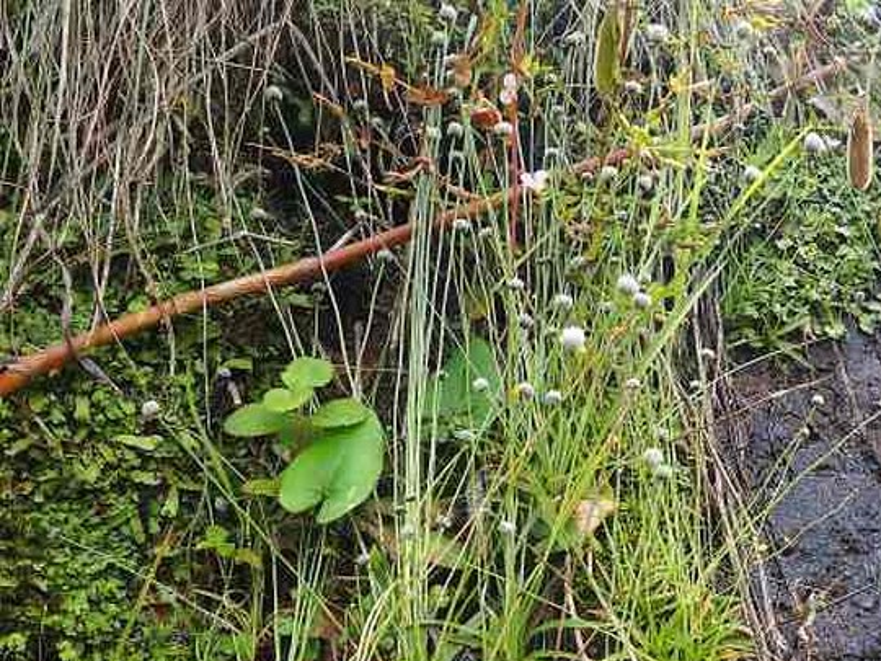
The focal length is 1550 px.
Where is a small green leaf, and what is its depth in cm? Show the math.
Location: (335, 470)
Opposite edges: (286, 510), (382, 431)
Apparent size = √((382 - 286)² + (510 - 431)²) = 124 px
Physical size ≈ 5.8 cm
Distance from the camera = focal length × physical size / apparent size = 1550 × 5.8 / 124 = 72.5 cm
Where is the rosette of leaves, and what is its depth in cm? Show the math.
Location: (317, 441)
Opposite edges: (281, 374), (358, 505)
Apparent size = √((358 - 281)² + (505 - 374)²) = 152 px
Physical size ≈ 7.2 cm
Distance from the camera = focal length × physical size / apparent size = 1550 × 7.2 / 152 = 73.4 cm
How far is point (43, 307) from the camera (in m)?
0.749
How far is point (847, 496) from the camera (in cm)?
79.1
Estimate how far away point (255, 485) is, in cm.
72.7
